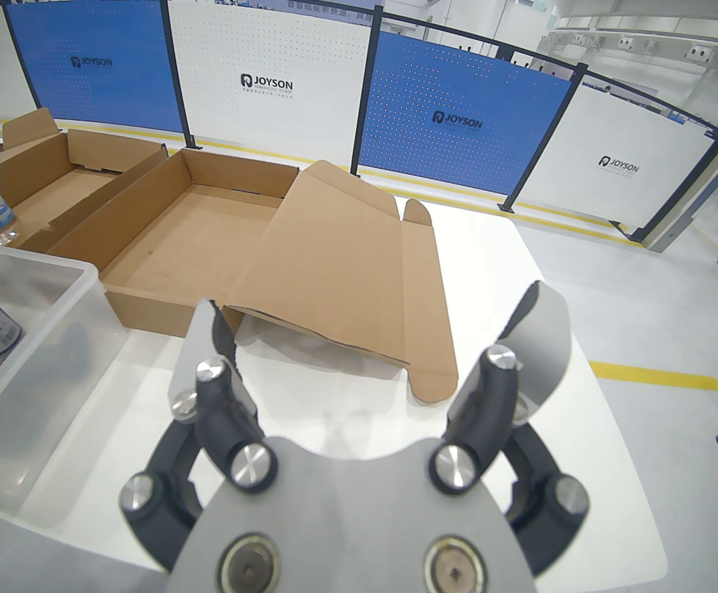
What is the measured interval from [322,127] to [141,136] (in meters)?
1.696

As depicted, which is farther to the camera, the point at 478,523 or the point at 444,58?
the point at 444,58

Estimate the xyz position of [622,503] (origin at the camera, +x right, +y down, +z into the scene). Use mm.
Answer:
(269, 221, 241)

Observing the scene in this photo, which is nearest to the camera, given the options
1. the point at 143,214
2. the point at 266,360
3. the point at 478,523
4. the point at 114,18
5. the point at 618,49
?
the point at 478,523

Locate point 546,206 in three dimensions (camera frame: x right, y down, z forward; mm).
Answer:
(1809, -761, 2512)

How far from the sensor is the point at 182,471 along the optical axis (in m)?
0.072

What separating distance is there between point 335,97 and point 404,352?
231.4cm

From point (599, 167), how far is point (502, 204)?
0.780m

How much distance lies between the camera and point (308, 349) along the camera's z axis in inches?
12.24

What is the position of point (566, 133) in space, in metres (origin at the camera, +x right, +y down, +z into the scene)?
(1.617, -1.177, 1.971)

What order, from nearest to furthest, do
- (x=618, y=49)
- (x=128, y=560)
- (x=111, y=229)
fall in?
(x=128, y=560), (x=111, y=229), (x=618, y=49)

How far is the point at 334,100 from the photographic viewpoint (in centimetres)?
203.3

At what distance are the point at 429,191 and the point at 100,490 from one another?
2536mm

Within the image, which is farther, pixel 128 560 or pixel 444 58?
pixel 444 58

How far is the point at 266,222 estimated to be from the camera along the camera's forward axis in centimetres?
45.3

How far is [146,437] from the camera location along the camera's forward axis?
0.741 feet

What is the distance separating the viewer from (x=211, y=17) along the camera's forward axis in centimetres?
171.4

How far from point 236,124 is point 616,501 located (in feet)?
9.359

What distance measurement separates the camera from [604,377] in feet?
4.291

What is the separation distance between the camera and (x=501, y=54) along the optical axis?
1.794m

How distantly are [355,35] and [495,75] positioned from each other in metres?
1.004

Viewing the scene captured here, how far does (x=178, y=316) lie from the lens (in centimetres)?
26.5

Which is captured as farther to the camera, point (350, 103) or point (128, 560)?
point (350, 103)
